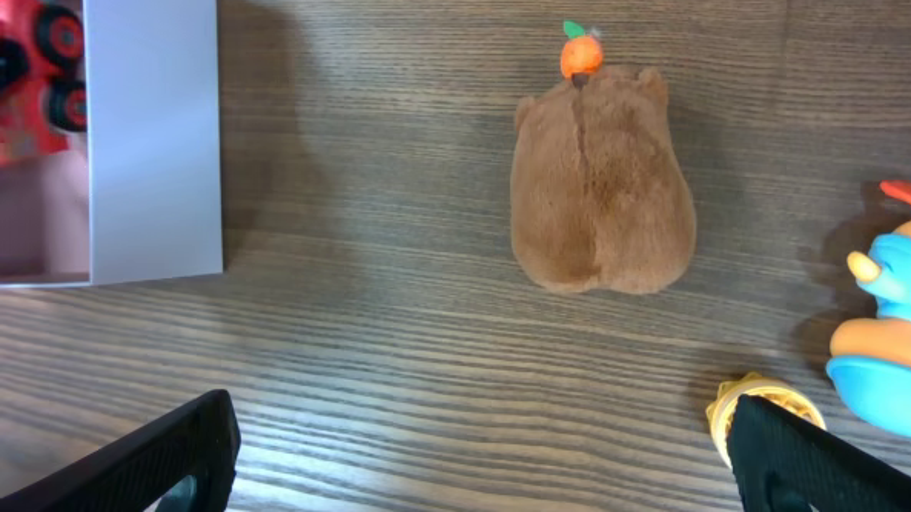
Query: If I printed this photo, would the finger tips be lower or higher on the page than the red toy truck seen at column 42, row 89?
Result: Lower.
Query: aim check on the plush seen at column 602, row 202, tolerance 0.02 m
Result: No.
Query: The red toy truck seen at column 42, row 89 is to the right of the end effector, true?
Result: No.
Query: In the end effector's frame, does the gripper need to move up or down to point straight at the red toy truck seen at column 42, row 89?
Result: Up.
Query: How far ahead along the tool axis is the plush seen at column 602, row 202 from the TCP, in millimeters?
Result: Approx. 114 mm.
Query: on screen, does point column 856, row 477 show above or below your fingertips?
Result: Below.
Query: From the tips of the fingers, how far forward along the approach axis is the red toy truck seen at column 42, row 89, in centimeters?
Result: Approx. 23.2 cm.
